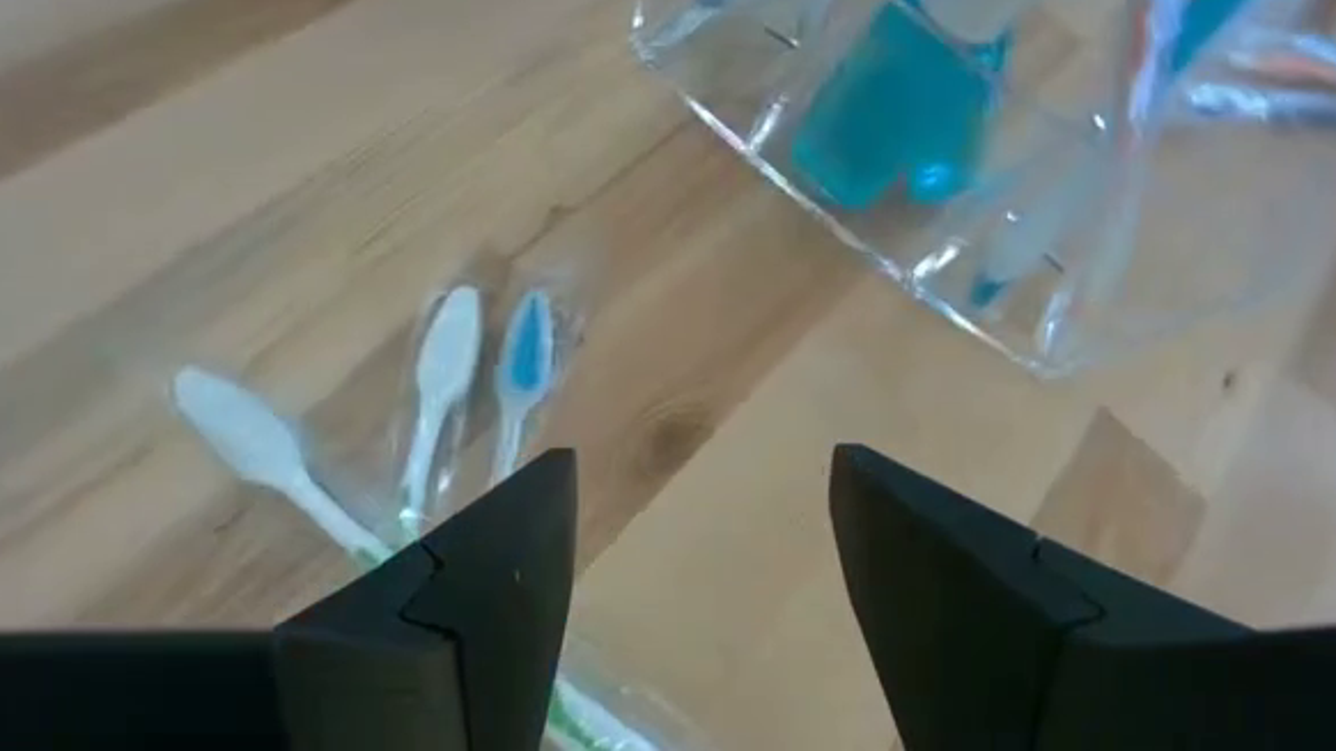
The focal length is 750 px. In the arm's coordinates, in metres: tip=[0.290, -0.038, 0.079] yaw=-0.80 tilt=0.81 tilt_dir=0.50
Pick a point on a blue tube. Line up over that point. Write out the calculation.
Blue tube: at (898, 111)
Spot straight below the gripper: (592, 563)
Offset right in the picture ≈ 0.079 m
Offset up in the picture ≈ 0.124 m
Picture right, in the arm's axes = (cos(yaw), sin(yaw)) = (cos(-0.80), sin(-0.80)) = (0.697, -0.717)
Picture up, in the arm's axes = (-sin(yaw), cos(yaw)) = (0.717, 0.697)
Move = offset right × picture right + offset up × picture up = 0.079 × (0.697, -0.717) + 0.124 × (0.717, 0.697) = (0.144, 0.030) m
Goal = tip + move = (0.290, -0.038) + (0.144, 0.030) = (0.434, -0.008) m
Distance to move = √(0.144² + 0.030²) = 0.147 m
Lined up before the move (within 0.02 m)? 0.147 ≥ 0.02, so no
